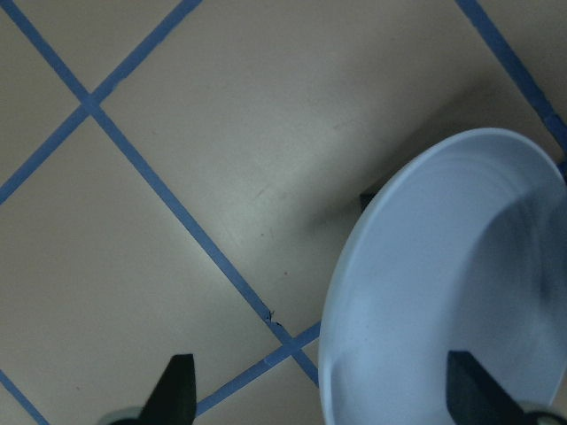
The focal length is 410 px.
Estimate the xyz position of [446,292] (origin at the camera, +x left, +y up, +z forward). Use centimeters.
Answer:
(-9.9, -4.8, 25.3)

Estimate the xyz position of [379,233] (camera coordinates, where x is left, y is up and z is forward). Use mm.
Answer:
(-48, -10, 209)

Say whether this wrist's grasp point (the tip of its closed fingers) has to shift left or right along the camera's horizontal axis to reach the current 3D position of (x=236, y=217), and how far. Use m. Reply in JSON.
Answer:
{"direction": "left", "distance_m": 0.048}

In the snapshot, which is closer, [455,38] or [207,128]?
[455,38]

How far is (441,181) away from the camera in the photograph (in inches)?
8.70

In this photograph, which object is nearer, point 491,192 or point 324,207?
point 491,192

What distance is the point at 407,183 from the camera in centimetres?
20.6

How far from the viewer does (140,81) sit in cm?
28.8

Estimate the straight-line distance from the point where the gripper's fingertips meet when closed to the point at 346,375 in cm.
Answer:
6.3

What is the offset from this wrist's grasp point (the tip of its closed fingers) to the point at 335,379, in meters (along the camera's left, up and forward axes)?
(-0.012, -0.025, 0.045)

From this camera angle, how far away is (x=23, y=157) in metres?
0.313

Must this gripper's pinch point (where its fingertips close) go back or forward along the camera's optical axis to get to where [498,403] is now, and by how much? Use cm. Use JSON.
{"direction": "back", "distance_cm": 4.9}

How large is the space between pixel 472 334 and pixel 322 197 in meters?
0.131

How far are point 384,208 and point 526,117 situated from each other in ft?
0.433

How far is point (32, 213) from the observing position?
32.3cm

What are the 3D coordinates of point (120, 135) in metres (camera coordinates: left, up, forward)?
(0.120, 0.057, 0.299)

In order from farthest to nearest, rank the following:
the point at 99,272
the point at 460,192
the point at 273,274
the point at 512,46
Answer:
the point at 99,272, the point at 273,274, the point at 512,46, the point at 460,192

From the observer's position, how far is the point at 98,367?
345 millimetres

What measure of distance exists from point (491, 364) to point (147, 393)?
0.872 ft

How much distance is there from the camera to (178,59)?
28.1 centimetres

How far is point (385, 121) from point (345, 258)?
12.9 centimetres

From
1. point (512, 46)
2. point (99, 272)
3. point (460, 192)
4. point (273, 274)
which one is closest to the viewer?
point (460, 192)

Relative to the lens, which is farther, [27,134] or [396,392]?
[27,134]

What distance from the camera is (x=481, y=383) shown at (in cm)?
12.0

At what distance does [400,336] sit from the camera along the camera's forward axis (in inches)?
9.53

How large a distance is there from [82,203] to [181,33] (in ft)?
0.482

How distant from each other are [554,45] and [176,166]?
0.255 meters
